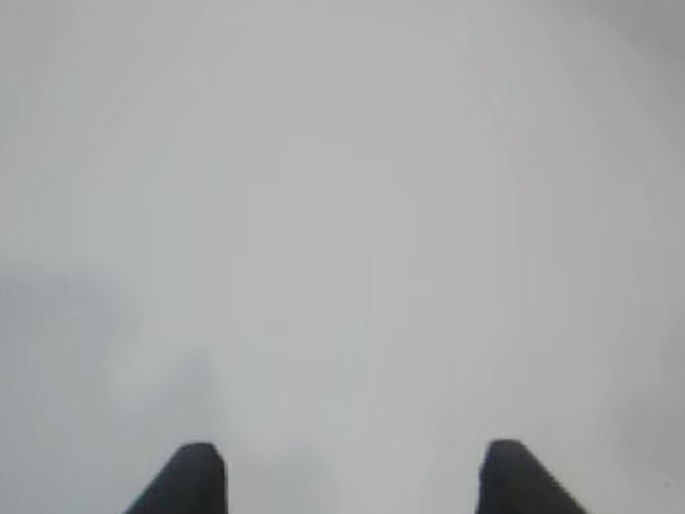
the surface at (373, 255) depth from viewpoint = 17.0 in
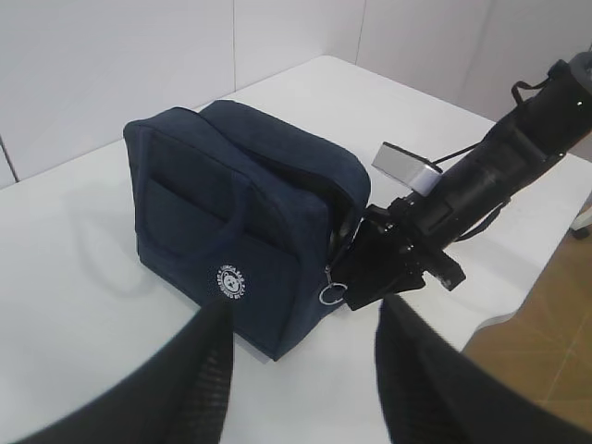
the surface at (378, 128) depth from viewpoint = 32.1 in
